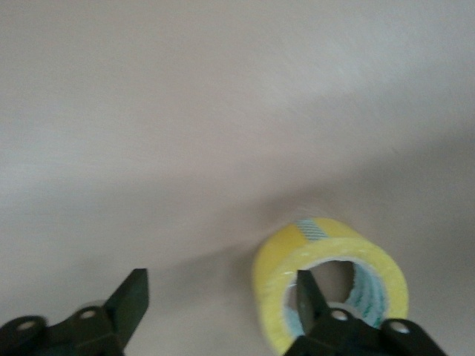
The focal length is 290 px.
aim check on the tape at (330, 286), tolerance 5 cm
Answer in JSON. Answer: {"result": false}
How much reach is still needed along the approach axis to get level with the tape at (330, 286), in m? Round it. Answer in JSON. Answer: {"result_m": 0.08}
